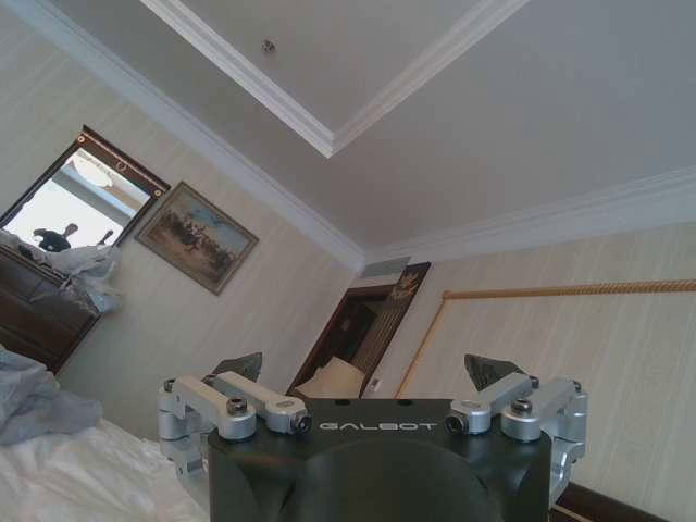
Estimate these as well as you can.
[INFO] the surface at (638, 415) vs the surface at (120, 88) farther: the surface at (120, 88)
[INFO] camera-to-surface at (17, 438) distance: 0.93 metres
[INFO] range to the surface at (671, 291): 1.50 metres
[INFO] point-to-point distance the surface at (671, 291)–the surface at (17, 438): 1.99 metres
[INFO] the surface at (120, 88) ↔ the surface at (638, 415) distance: 3.86 metres
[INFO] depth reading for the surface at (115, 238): 3.21 metres
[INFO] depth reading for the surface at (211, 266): 3.53 metres
